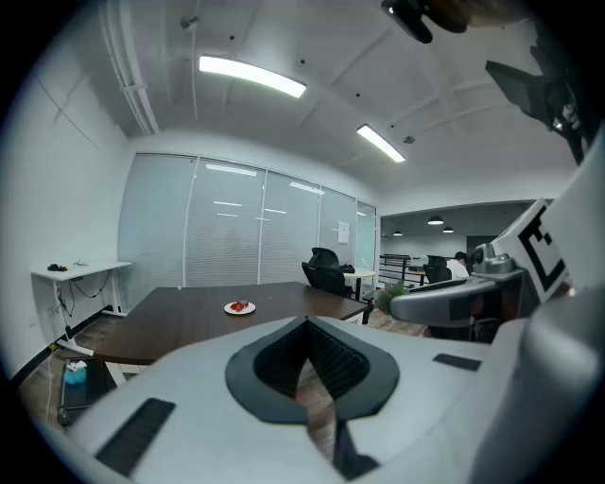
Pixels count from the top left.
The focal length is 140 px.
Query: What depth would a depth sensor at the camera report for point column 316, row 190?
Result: About 2.66 metres.
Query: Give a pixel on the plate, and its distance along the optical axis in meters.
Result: column 230, row 310, 0.61 metres
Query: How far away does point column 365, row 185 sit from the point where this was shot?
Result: About 3.46 metres.
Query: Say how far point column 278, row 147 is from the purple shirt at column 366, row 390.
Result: I'd need a view that shows the purple shirt, and this one doesn't.
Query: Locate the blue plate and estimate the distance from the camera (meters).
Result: This image doesn't seem to have a blue plate in it.
